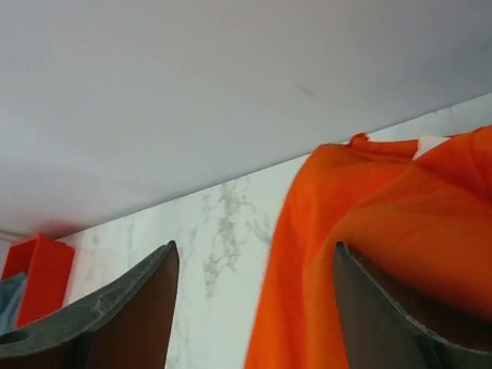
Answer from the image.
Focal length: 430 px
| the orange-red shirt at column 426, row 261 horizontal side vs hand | right |
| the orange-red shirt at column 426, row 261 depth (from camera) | 4.6 inches |
